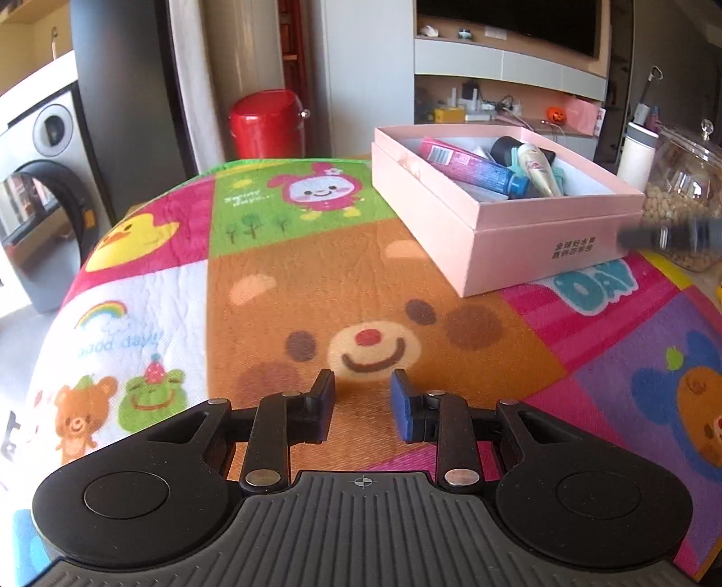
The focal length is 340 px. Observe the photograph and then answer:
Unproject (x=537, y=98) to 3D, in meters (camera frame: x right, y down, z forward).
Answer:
(1.327, -1.496, 1.971)

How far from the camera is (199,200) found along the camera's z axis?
36.5cm

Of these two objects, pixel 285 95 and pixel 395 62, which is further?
pixel 395 62

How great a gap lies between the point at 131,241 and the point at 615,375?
443 mm

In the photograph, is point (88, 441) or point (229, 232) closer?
point (88, 441)

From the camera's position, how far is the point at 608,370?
0.167m

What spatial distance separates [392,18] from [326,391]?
5.767ft

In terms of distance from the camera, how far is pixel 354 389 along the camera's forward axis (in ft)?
0.563

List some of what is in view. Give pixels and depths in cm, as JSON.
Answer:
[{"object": "worktop", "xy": [316, 280], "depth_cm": 24.1}, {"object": "cream tube", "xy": [537, 170], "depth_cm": 23.9}, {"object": "dark cylinder", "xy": [508, 147], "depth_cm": 34.4}, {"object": "pink-to-blue tube", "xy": [474, 170], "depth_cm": 29.5}]

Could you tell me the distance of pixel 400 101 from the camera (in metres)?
1.517

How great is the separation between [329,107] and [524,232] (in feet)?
5.067

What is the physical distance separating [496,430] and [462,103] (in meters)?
2.303

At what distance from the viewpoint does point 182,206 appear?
35.5 centimetres

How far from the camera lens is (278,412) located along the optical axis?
0.286 ft

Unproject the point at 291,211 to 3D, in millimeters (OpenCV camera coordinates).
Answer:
(-70, -85, 325)

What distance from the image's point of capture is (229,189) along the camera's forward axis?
378mm

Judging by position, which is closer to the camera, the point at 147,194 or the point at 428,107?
the point at 147,194

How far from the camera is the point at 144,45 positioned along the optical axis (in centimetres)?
66.8
